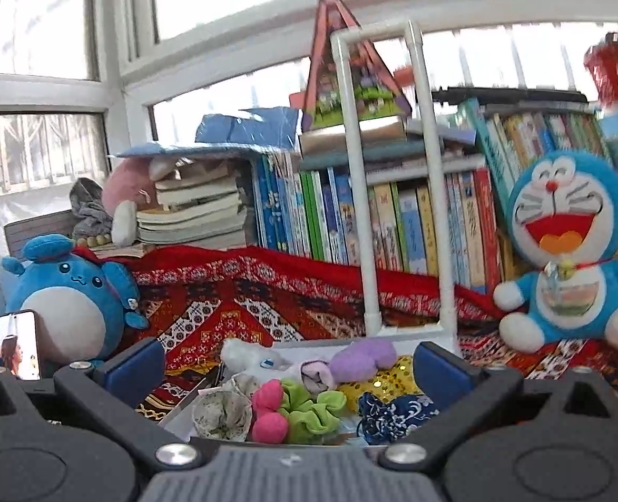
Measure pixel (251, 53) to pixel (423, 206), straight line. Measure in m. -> 0.486
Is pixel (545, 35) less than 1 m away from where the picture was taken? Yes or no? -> Yes
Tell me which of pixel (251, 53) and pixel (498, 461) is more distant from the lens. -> pixel (251, 53)
